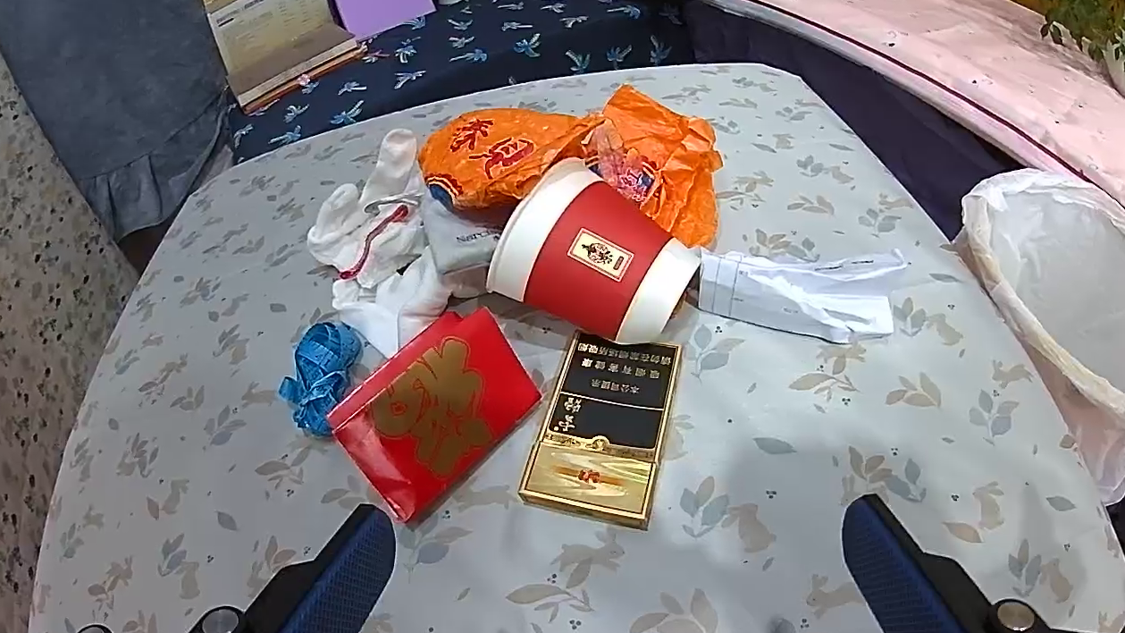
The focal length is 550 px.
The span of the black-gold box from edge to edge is 2.1 inches.
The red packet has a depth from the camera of 9.2 inches.
